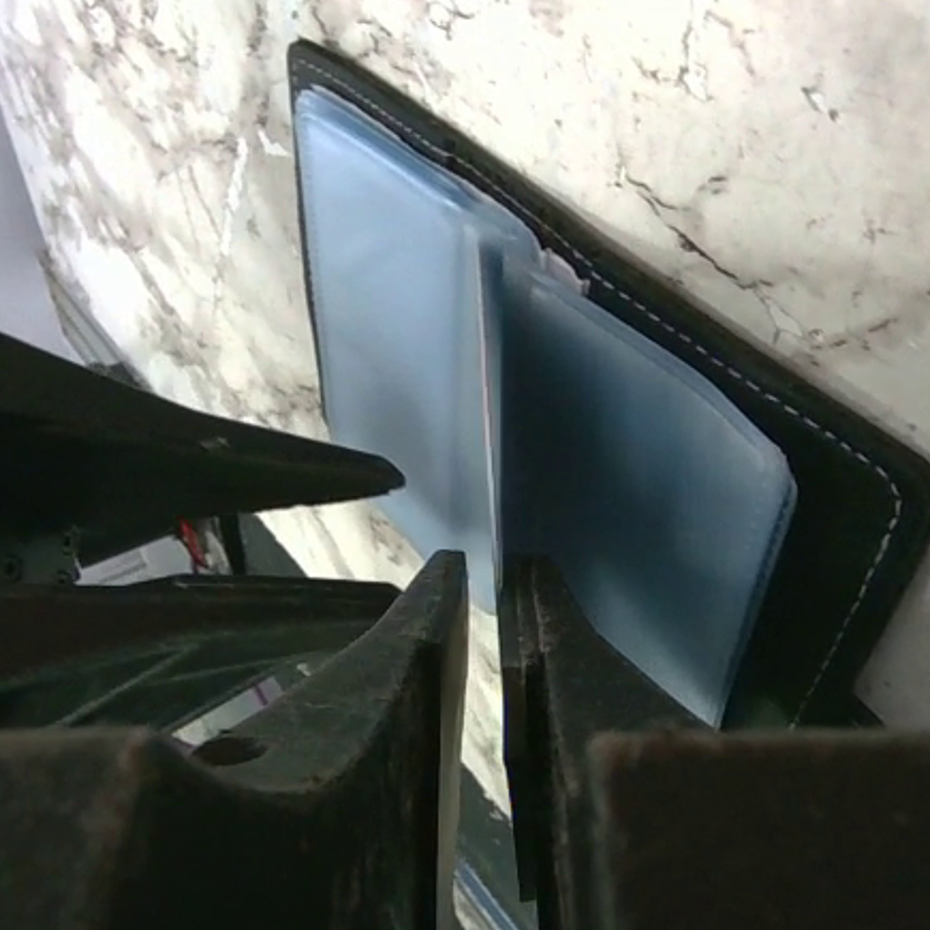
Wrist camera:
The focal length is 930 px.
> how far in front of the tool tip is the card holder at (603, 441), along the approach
Approx. 1.1 centimetres
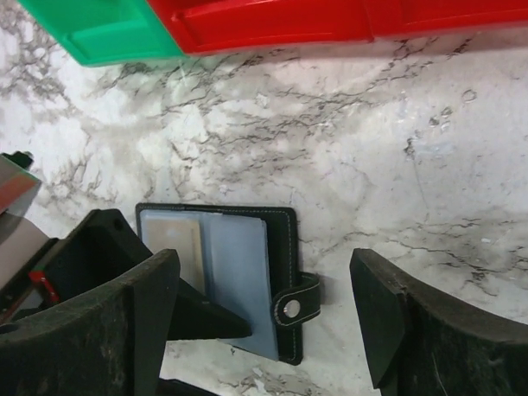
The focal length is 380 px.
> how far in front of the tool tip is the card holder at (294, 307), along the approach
Approx. 1.4 centimetres
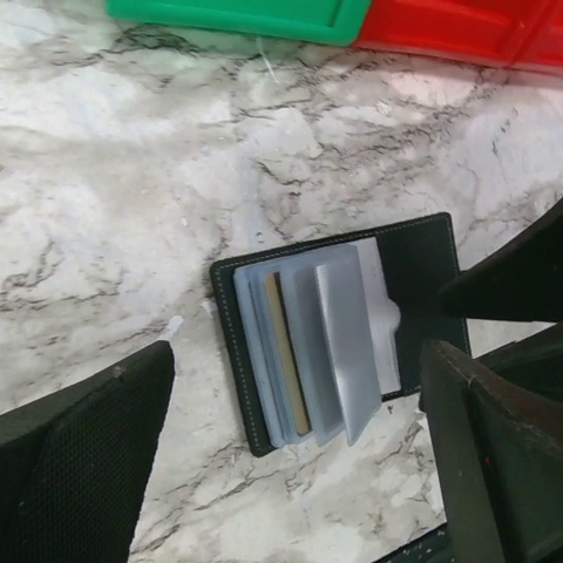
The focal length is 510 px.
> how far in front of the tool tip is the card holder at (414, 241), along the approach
Approx. 14.0 centimetres
